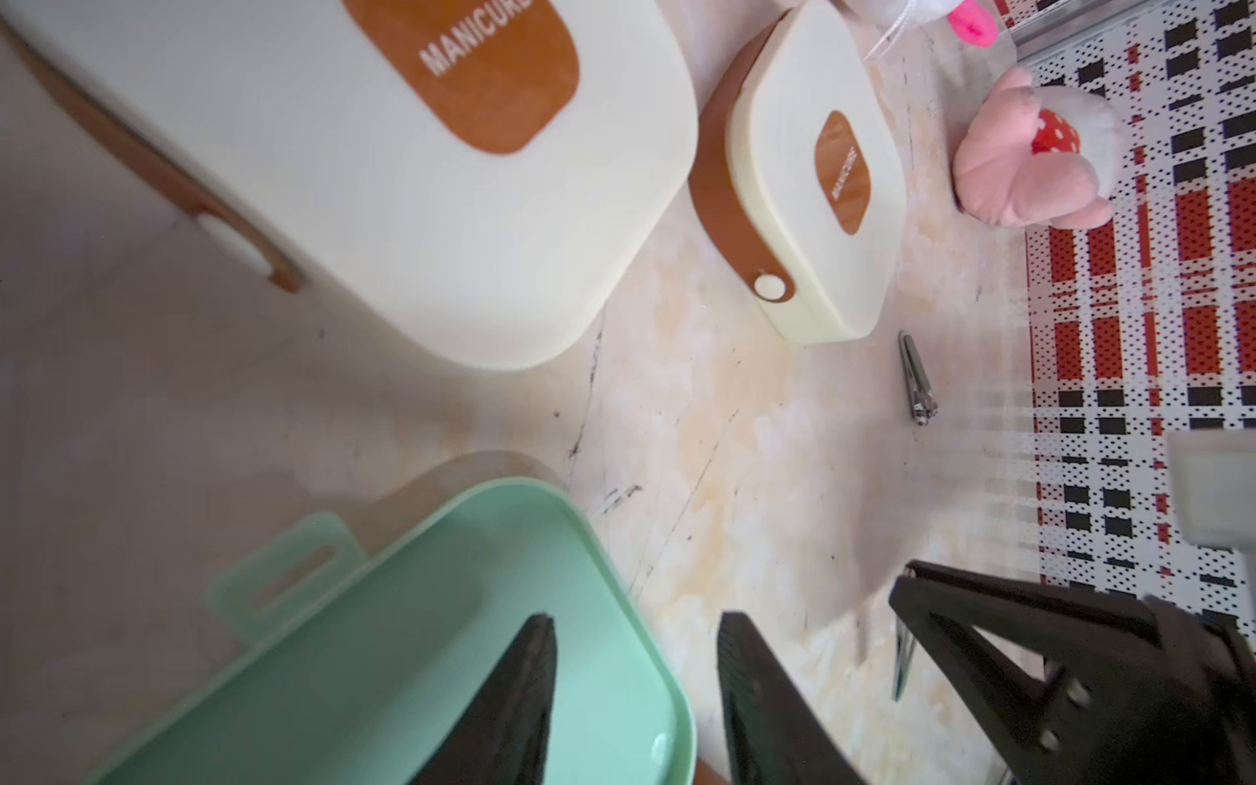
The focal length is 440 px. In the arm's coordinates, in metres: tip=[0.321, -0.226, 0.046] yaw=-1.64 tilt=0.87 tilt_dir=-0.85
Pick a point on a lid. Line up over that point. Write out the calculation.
Lid: pixel (442, 646)
Where the gripper would land: (568, 602)
Gap right in the image ≈ -0.031 m
Gap up in the image ≈ -0.002 m
Image right, in the arm's axes = (cos(yaw), sin(yaw)) = (cos(-1.64), sin(-1.64)) = (-0.069, -0.998)
Image up, in the arm's axes = (-sin(yaw), cos(yaw)) = (0.998, -0.069)
Move = gap right * image right + gap up * image up = -0.031 * (-0.069, -0.998) + (-0.002) * (0.998, -0.069) = (0.000, 0.031) m
Target = tip + move = (0.321, -0.226) + (0.000, 0.031) = (0.321, -0.195) m
Distance to move = sqrt(0.000^2 + 0.031^2) = 0.031 m
Lined up already (within 0.02 m)? 0.031 >= 0.02, so no
